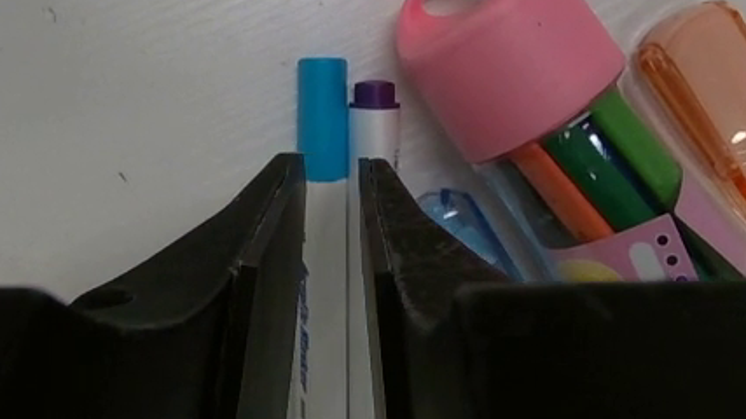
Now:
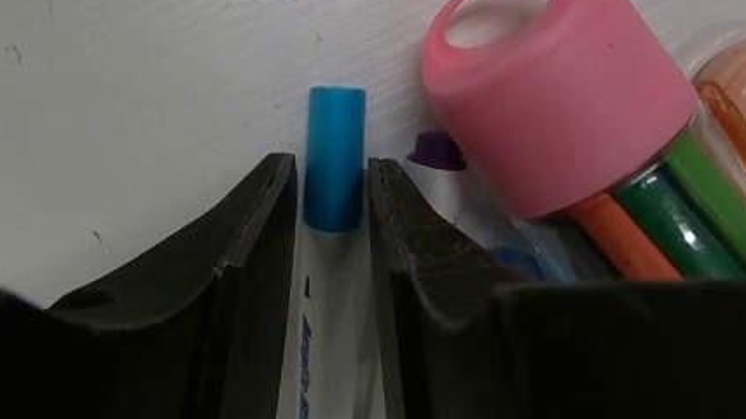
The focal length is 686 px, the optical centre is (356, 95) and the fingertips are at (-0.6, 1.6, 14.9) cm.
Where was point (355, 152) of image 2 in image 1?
[340, 110]
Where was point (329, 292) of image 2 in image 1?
[321, 229]
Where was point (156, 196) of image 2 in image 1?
[175, 142]
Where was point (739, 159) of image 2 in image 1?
[670, 109]
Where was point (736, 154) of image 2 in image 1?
[666, 105]
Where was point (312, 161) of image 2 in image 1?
[303, 117]
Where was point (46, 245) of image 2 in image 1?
[77, 186]
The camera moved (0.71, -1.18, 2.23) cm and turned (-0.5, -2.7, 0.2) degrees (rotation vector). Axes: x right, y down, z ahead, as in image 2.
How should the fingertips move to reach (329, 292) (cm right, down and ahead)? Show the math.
Match in image 1: (321, 229)
Lens distortion: small
Without the rotation = (321, 229) rotated by (0.5, 2.7, -0.2) degrees = (354, 223)
Disparity in y = 223 - 292 = -69 px
Pixels from centre = 223 - 95 = 128 px
Depth = (focal length · move down - pixels from centre · move ahead) / disparity = (686 · (-1.18) - 128 · 2.23) / (-69) = (-809.48 - 285.44) / (-69) = -1094.92 / (-69) = 15.9 cm
Right of the camera = (x - centre x) · depth / focal length = (329 - 356) · 15.9 / 686 = -0.6 cm
Down from the camera = (y - centre y) · depth / focal length = (292 - 95) · 15.9 / 686 = 4.6 cm
From the fingertips = (right, down, depth) - fingertips = (-0.6, 4.6, 15.9) - (-0.6, 1.6, 14.9) = (0.0, 3.0, 1.0) cm
Would the fingertips close on that exact spot? no
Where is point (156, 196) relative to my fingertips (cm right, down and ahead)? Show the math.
Match in image 1: (175, 142)
Lens distortion: small
Without the rotation = (175, 142) rotated by (0.5, 2.7, -0.2) degrees = (209, 136)
Disparity in y = 136 - 196 = -60 px
Pixels from centre = 136 - 95 = 41 px
Depth = (focal length · move down - pixels from centre · move ahead) / disparity = (686 · (-1.18) - 41 · 2.23) / (-60) = (-809.48 - 91.43) / (-60) = -900.91 / (-60) = 15.0 cm
Right of the camera = (x - centre x) · depth / focal length = (156 - 356) · 15.0 / 686 = -4.4 cm
Down from the camera = (y - centre y) · depth / focal length = (196 - 95) · 15.0 / 686 = 2.2 cm
From the fingertips = (right, down, depth) - fingertips = (-4.4, 2.2, 15.0) - (-0.6, 1.6, 14.9) = (-3.8, 0.6, 0.1) cm
Would the fingertips close on that exact spot? maybe
